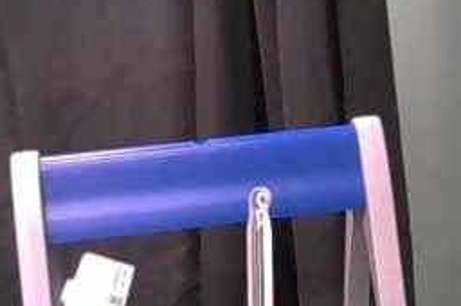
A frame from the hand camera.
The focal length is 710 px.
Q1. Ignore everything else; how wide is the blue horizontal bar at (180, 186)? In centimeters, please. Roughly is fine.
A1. 7 centimeters.

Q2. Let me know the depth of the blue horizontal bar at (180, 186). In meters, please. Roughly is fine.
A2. 0.57 meters.

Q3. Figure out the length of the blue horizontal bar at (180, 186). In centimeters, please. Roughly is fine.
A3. 25 centimeters.

